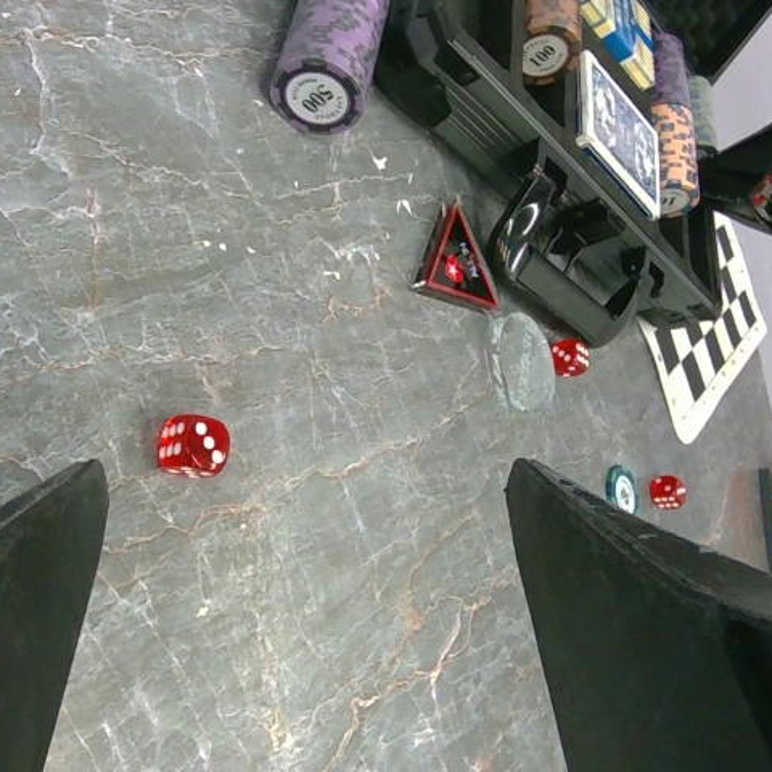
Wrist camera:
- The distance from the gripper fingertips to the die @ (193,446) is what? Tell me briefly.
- Looks like 81 millimetres.
